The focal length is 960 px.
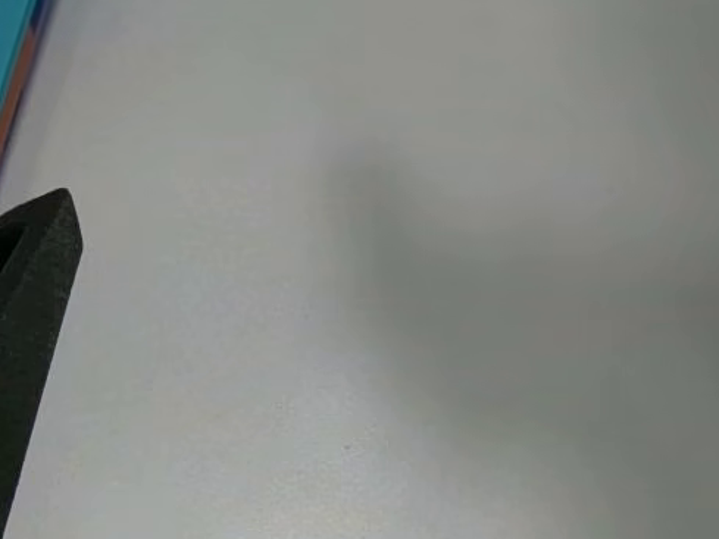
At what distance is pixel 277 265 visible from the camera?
230 millimetres

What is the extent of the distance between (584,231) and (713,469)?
60 mm

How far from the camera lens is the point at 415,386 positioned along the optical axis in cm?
22.3

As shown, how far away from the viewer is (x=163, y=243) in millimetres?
235

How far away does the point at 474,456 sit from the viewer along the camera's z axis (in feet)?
0.720

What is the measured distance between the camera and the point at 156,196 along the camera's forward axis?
237 mm

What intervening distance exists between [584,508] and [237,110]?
0.408 ft

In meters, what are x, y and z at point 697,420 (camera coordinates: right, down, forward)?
(0.076, 0.034, 0.213)

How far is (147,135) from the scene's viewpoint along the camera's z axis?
23.8 cm

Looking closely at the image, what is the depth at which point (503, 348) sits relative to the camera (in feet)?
0.724

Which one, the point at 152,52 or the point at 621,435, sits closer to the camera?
the point at 621,435

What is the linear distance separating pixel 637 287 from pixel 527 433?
0.137 feet

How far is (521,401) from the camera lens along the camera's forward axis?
219mm

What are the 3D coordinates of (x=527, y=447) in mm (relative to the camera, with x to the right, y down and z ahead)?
(38, 40, 218)

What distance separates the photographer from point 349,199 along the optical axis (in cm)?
22.9

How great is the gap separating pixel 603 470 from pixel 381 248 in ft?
0.235

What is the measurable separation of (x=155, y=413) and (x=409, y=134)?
91mm

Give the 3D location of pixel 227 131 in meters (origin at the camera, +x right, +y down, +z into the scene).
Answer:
(-0.032, -0.034, 0.235)

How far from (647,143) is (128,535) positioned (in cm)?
15.3

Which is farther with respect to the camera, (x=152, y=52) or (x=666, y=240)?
(x=152, y=52)
